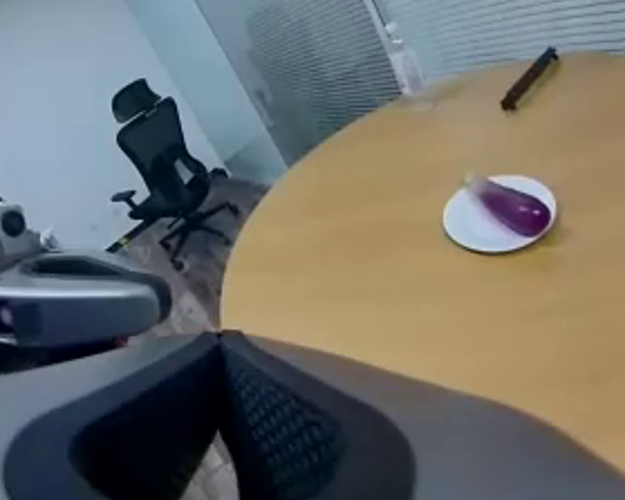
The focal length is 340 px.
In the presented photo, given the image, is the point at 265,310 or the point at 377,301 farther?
the point at 265,310

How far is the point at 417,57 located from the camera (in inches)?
40.82

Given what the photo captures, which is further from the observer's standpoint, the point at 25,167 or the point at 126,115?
the point at 25,167

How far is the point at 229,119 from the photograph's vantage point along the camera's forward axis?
7.745 feet

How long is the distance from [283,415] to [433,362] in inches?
13.02

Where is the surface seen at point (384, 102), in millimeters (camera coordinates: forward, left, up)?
(1302, -311, 583)

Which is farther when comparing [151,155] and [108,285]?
[151,155]

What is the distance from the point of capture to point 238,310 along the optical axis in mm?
564

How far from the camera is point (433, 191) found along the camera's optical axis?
23.20 inches

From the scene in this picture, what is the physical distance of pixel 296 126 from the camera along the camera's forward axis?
185.7 centimetres

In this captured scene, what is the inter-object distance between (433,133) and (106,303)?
74.9 cm

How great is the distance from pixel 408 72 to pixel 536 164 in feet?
1.323

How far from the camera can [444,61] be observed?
0.984 meters

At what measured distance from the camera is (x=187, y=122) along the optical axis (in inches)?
111.09

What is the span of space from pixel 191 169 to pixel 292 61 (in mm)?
1047

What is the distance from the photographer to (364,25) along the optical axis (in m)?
1.068

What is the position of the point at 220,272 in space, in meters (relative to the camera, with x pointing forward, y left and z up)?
(2.056, 0.557, -0.150)

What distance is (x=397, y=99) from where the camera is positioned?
96.3cm

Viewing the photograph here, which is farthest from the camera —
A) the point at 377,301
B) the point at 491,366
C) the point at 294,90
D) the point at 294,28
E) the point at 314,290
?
the point at 294,90

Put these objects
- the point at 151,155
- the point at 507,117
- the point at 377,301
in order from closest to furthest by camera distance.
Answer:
the point at 377,301
the point at 507,117
the point at 151,155

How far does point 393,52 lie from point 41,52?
3022mm

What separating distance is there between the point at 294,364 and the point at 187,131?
318.4 centimetres

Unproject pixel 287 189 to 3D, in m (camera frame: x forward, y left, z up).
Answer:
(0.835, 0.059, 0.149)
